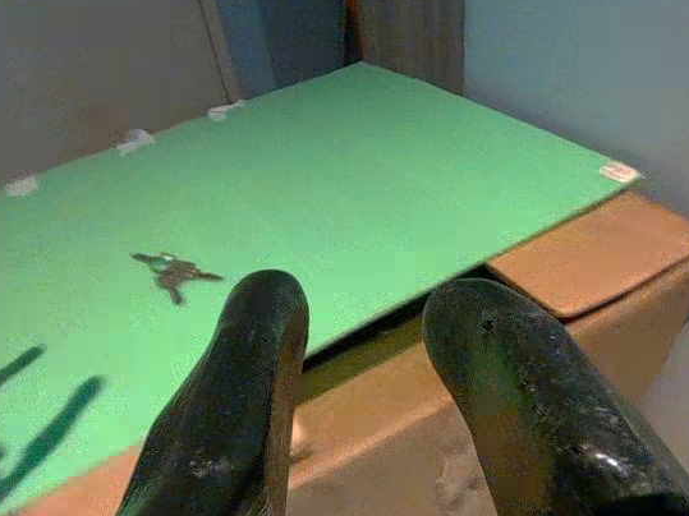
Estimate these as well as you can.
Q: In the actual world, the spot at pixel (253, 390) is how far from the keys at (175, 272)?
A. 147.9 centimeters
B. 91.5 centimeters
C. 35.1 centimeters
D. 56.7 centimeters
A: C
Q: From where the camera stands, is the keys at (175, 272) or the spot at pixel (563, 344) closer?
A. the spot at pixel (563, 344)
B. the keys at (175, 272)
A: A
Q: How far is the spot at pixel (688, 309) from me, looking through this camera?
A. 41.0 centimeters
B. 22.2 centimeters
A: A
